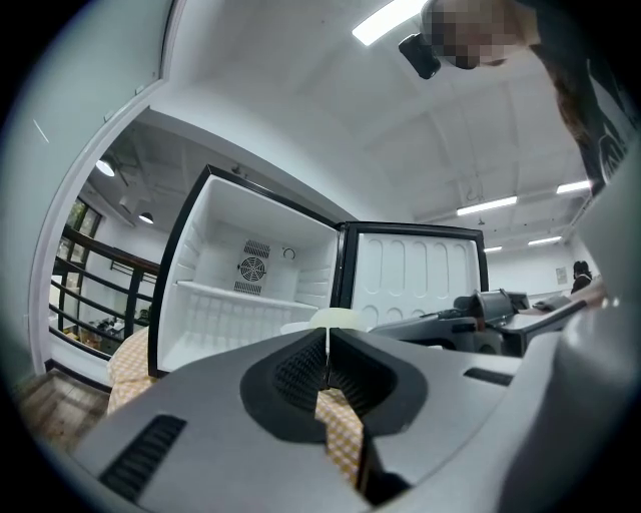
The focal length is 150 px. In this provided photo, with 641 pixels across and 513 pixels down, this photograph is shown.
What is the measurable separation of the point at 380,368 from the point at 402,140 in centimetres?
320.0

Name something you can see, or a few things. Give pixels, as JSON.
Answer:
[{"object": "plate", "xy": [335, 319]}]

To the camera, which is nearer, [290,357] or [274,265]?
[290,357]

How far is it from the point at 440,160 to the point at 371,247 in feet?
10.86

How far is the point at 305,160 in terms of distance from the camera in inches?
63.27

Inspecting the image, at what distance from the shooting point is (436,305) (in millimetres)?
312

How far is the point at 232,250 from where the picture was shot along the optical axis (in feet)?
1.49

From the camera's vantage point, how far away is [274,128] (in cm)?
137.1

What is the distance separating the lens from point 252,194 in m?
0.32

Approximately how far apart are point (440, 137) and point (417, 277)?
10.185 ft

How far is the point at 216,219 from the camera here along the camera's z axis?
429 mm

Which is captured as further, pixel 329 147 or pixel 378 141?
pixel 378 141

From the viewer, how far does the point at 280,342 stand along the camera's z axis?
8.2 cm

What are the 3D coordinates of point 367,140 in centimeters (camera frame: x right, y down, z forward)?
(77.4, -204.2, 224.6)

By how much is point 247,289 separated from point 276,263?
138 millimetres

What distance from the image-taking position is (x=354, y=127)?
6.789 feet

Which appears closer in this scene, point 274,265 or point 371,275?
point 371,275

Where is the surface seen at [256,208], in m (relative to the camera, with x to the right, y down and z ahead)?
(-0.175, -0.124, 0.371)
